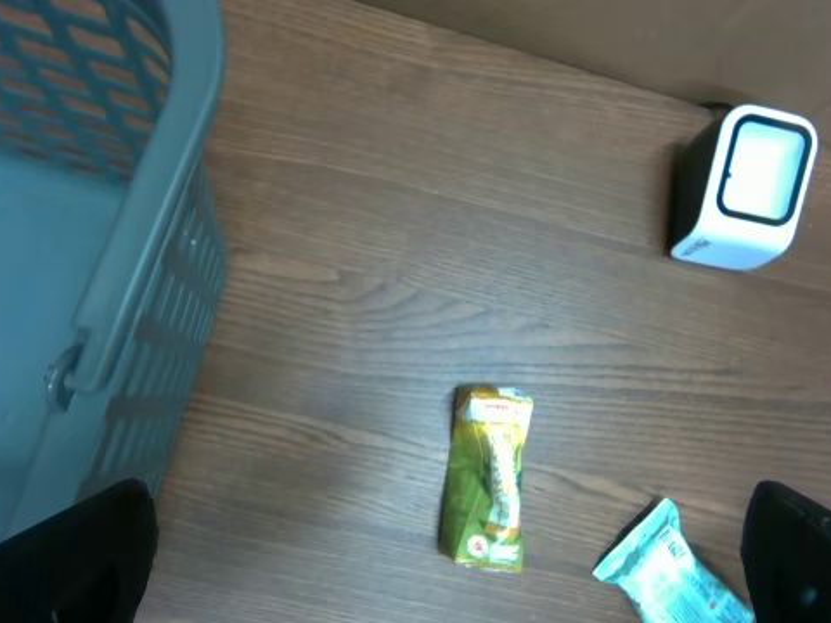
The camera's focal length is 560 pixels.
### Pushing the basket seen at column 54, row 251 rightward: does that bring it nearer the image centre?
yes

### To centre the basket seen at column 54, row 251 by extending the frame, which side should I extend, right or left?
left

